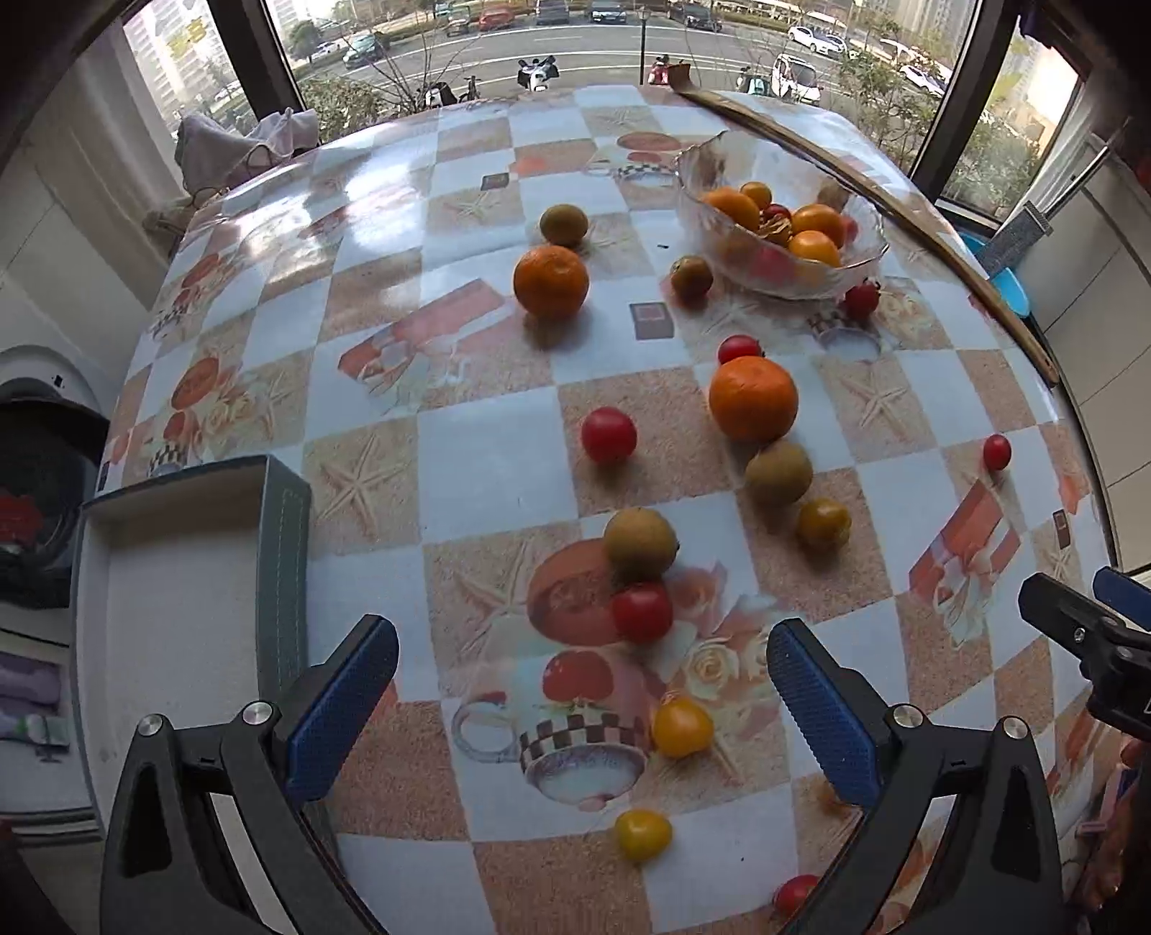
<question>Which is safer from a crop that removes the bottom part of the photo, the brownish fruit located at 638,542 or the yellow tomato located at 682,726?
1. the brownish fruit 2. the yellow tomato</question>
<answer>1</answer>
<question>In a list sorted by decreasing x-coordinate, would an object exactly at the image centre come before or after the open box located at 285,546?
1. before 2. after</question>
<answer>1</answer>
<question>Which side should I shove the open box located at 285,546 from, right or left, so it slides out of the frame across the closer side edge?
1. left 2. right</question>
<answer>2</answer>
